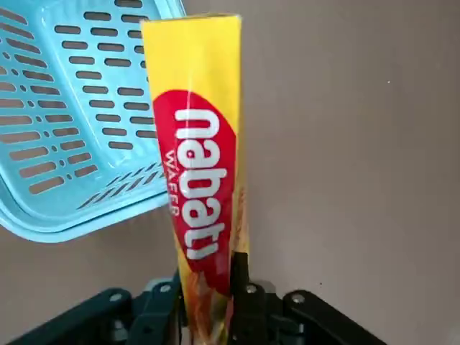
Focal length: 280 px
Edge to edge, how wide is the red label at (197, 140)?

21 millimeters

